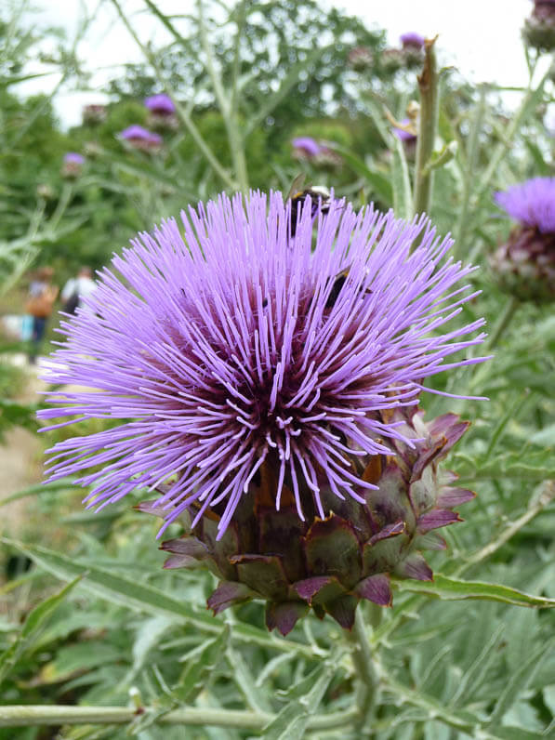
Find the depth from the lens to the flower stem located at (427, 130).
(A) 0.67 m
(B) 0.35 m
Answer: A
